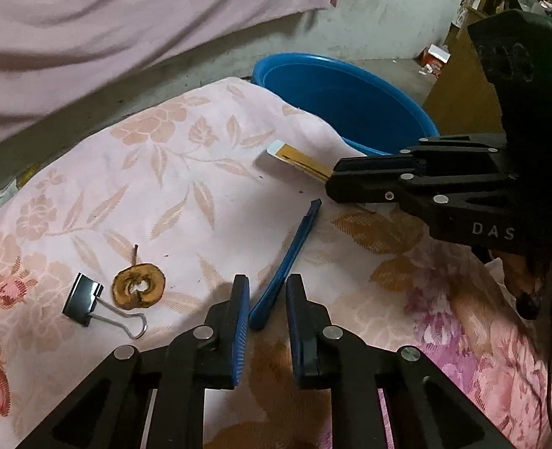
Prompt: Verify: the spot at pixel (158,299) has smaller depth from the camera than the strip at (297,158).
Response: Yes

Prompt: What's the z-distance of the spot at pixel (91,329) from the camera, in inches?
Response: About 3.8 inches

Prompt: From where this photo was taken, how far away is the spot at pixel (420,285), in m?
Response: About 0.123 metres

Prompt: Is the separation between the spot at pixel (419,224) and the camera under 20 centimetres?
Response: Yes

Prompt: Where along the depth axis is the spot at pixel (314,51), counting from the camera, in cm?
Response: About 120.4 centimetres

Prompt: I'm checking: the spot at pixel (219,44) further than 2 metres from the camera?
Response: No

